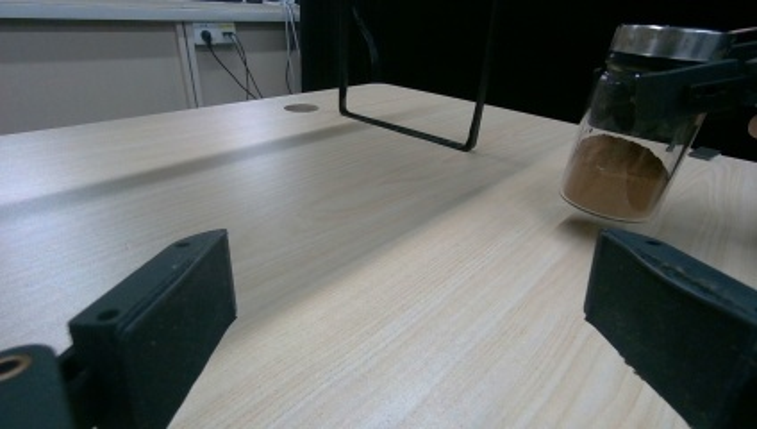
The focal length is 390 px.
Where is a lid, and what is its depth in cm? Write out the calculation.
Location: (647, 40)
Opposite edges: (670, 57), (673, 27)
Size in the image = sqrt((673 - 670)^2 + (57 - 27)^2) = 30 px
Real size: about 1.6 cm
Distance from the camera = focal length * real size / size in the image = 390 * 1.6 / 30 = 20.8 cm
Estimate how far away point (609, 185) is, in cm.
24.6
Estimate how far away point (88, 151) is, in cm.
36.6
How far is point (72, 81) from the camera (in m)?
1.281
